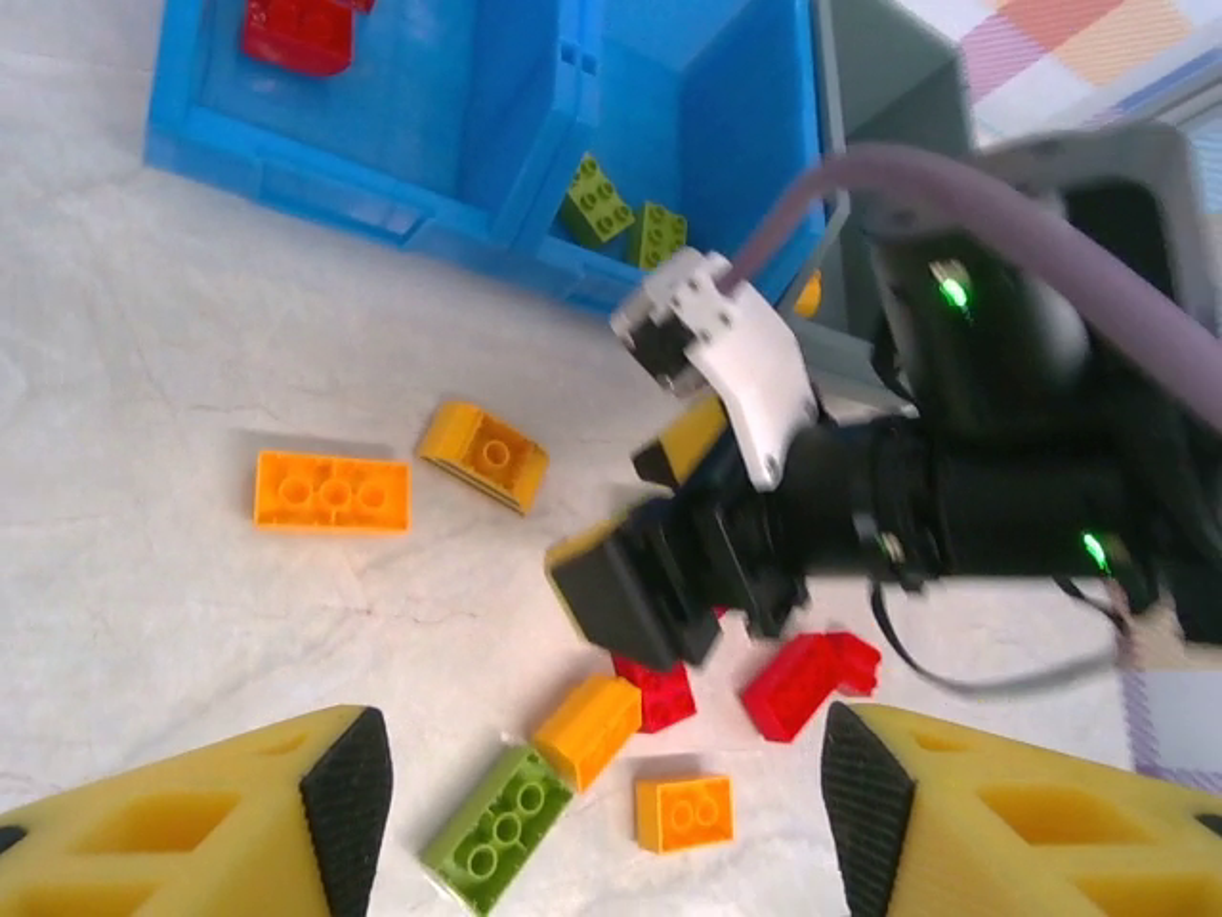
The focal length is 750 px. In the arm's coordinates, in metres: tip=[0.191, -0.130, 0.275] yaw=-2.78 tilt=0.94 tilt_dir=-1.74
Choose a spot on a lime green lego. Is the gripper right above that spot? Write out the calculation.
Lime green lego: pixel (596, 214)
Going straight down, the gripper lands at: (237, 720)
Error right in the image ≈ 0.148 m
Error up in the image ≈ 0.272 m
Image right, in the arm's axes = (cos(yaw), sin(yaw)) = (cos(-2.78), sin(-2.78)) = (-0.935, -0.354)
Image up, in the arm's axes = (-sin(yaw), cos(yaw)) = (0.354, -0.935)
Move = error right * image right + error up * image up = 0.148 * (-0.935, -0.354) + 0.272 * (0.354, -0.935) = (-0.042, -0.307) m
Target = tip + move = (0.191, -0.130) + (-0.042, -0.307) = (0.149, -0.437) m
Distance to move = sqrt((-0.042)^2 + (-0.307)^2) = 0.310 m
Lined up (within 0.02 m)? 0.310 >= 0.02, so no
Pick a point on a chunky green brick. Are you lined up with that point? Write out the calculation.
Chunky green brick: pixel (489, 839)
Going straight down, the gripper lands at: (237, 720)
Error right in the image ≈ 0.102 m
Error up in the image ≈ -0.050 m
Image right, in the arm's axes = (cos(yaw), sin(yaw)) = (cos(-2.78), sin(-2.78)) = (-0.935, -0.354)
Image up, in the arm's axes = (-sin(yaw), cos(yaw)) = (0.354, -0.935)
Move = error right * image right + error up * image up = 0.102 * (-0.935, -0.354) + (-0.050) * (0.354, -0.935) = (-0.113, 0.011) m
Target = tip + move = (0.191, -0.130) + (-0.113, 0.011) = (0.078, -0.119) m
Distance to move = sqrt((-0.113)^2 + 0.011^2) = 0.114 m
Lined up (within 0.02 m)? 0.114 >= 0.02, so no
